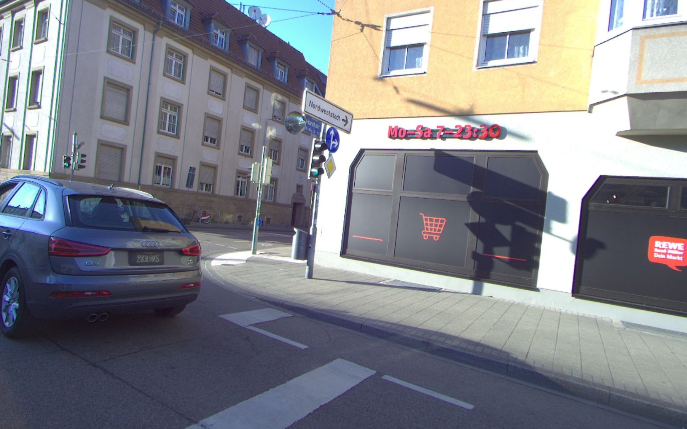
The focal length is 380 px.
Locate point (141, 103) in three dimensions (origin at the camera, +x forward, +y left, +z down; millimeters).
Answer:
(22942, 12174, -6436)

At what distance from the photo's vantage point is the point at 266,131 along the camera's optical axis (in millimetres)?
31784

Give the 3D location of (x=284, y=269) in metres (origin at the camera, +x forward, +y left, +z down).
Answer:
(9.76, 1.54, 1.37)

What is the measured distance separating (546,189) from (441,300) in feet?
10.9

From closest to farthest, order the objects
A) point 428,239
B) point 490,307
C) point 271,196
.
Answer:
1. point 490,307
2. point 428,239
3. point 271,196

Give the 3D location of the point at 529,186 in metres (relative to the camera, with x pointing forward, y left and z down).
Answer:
(8.31, -4.13, -0.59)

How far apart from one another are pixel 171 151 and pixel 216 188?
4288 mm

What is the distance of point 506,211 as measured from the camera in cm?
851

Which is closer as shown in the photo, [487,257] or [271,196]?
[487,257]

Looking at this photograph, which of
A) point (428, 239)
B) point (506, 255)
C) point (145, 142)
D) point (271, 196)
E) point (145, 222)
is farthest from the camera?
point (271, 196)

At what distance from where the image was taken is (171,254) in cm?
402

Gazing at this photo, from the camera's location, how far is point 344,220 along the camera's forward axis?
34.7 feet

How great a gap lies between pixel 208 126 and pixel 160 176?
507 cm

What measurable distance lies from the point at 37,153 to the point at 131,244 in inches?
870

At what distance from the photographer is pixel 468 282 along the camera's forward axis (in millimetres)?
8739

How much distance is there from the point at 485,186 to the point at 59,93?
2158cm

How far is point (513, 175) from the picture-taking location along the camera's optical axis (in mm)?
8469

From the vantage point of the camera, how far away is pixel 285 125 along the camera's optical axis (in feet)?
26.2

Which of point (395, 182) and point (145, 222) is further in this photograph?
point (395, 182)

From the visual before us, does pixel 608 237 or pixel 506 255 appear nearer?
pixel 608 237

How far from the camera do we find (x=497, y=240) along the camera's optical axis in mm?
8546

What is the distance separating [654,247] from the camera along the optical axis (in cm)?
714

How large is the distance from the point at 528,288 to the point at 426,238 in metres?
2.50
